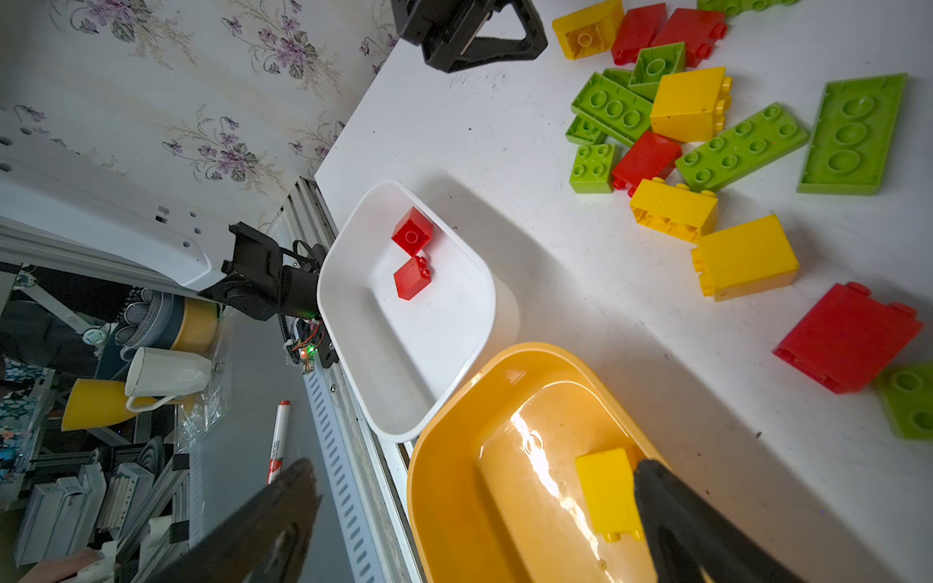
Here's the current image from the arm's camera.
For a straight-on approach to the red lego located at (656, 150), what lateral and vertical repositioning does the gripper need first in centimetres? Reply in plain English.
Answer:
Depth aside, aligning with the red lego located at (656, 150) needs a move of 13.9 centimeters right and 6.4 centimeters up.
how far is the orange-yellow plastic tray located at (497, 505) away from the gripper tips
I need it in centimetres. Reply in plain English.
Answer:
Distance from the fingertips to the orange-yellow plastic tray located at (497, 505): 20.0 centimeters.
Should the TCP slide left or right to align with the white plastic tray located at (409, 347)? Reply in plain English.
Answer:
With the gripper as reference, the white plastic tray located at (409, 347) sits to the left.
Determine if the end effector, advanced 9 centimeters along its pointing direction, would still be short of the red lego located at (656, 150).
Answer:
yes
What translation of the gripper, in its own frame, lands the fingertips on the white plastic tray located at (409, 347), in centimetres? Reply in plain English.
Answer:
In the gripper's own frame, the offset from the fingertips to the white plastic tray located at (409, 347) is 6.6 centimeters left, 13.0 centimeters down and 23.6 centimeters forward.
